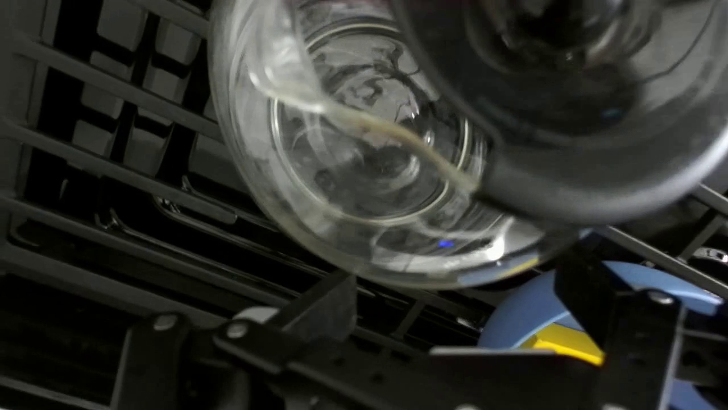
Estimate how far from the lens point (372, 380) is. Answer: 81 millimetres
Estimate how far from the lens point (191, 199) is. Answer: 266 millimetres
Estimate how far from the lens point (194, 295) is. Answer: 307 millimetres
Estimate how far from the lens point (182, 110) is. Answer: 238 millimetres
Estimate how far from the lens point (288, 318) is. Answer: 110 millimetres
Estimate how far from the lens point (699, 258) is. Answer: 296 millimetres
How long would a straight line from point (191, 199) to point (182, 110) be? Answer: 57 millimetres
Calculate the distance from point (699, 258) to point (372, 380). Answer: 318 millimetres
